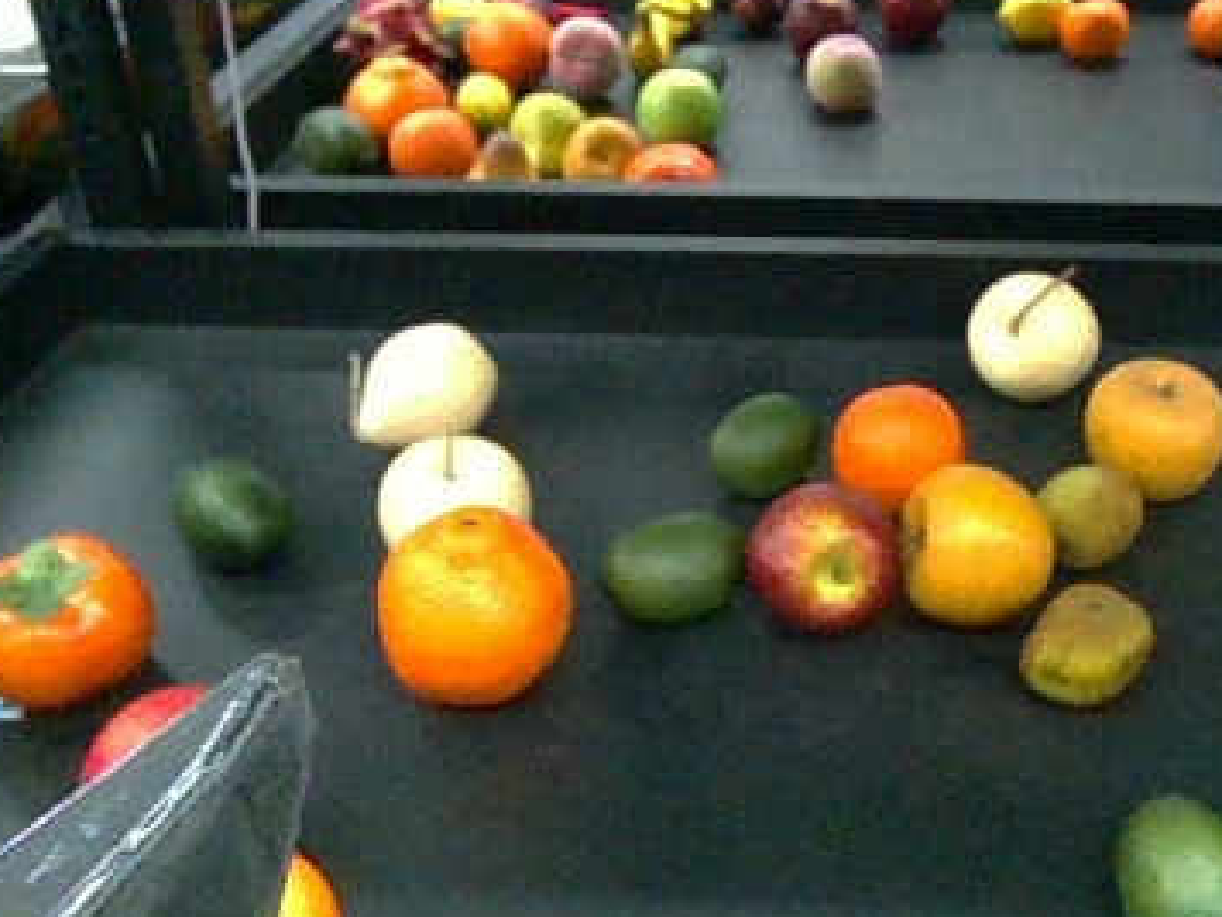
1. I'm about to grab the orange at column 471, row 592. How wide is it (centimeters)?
9.4 cm
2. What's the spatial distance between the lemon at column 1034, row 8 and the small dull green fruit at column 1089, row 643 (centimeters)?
118.6 cm
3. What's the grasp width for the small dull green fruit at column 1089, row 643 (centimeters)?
5.4 cm
